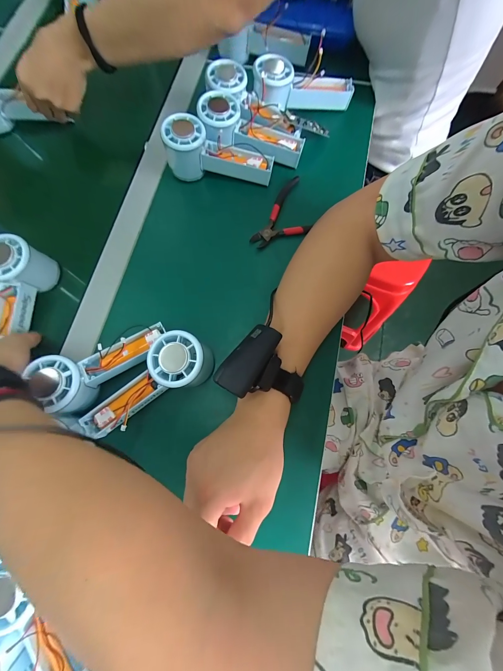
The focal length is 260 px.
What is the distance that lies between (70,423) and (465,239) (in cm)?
41.5

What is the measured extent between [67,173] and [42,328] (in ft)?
1.15

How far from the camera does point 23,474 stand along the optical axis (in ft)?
0.48

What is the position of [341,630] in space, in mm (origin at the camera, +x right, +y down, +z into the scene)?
(33, 110, 98)

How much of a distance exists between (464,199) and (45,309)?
1.577ft

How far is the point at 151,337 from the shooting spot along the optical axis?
11.91 inches

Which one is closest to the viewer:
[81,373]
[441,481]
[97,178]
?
[441,481]

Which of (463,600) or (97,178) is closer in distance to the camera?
(463,600)

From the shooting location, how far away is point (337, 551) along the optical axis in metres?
0.41

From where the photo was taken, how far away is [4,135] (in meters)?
0.44

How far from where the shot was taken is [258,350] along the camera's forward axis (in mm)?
240

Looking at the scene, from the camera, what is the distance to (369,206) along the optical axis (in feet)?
0.88

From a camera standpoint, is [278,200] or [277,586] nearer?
[277,586]

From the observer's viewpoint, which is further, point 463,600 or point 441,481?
point 441,481

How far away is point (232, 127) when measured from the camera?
1.176 feet

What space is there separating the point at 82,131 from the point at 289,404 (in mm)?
535

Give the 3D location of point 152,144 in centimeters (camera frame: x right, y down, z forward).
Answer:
(-15.3, -29.5, 40.6)

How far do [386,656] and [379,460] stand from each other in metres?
0.37

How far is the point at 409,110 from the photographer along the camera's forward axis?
0.41 meters

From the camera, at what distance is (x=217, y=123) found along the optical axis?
13.74 inches

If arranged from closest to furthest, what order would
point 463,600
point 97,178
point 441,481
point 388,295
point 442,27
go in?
point 463,600
point 441,481
point 442,27
point 97,178
point 388,295

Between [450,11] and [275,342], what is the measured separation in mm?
450

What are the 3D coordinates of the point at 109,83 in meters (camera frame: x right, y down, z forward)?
(-0.192, -0.341, 0.356)
